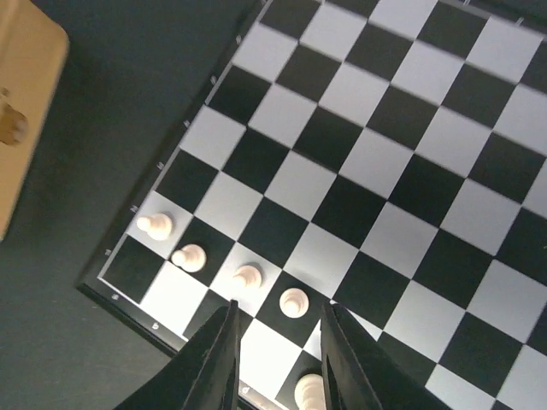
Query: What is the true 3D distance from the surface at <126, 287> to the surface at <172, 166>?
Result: approximately 3.1in
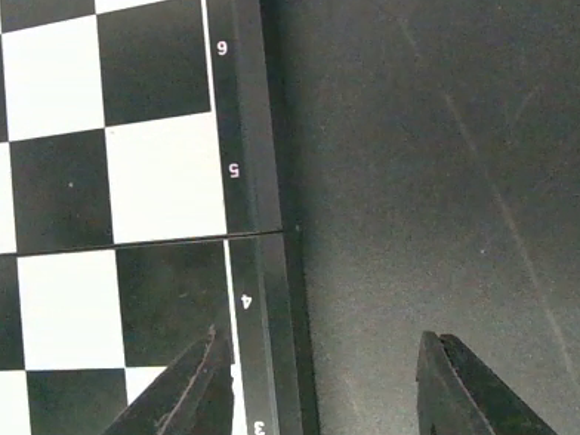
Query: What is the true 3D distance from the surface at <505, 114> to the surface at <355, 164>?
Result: approximately 1.6in
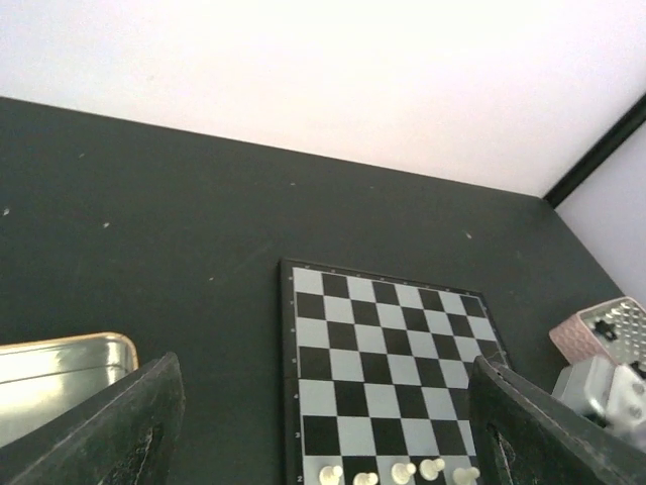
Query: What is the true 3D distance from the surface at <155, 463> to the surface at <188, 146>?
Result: approximately 20.2in
